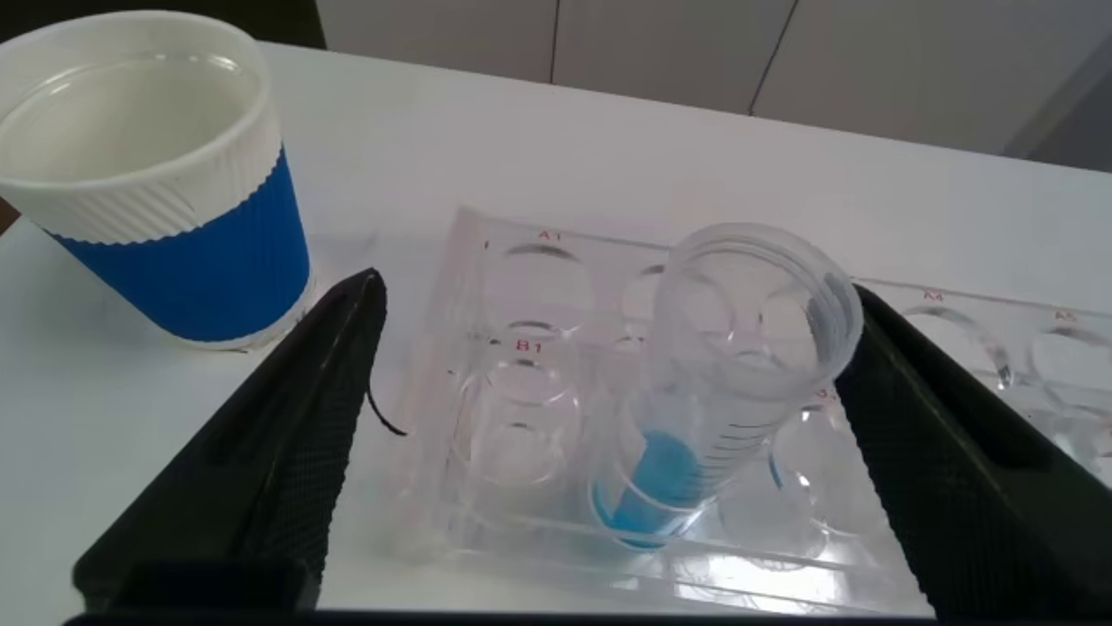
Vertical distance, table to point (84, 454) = 0 millimeters
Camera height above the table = 184 millimeters
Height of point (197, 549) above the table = 116 millimeters
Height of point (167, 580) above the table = 117 millimeters
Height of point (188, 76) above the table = 81 millimeters
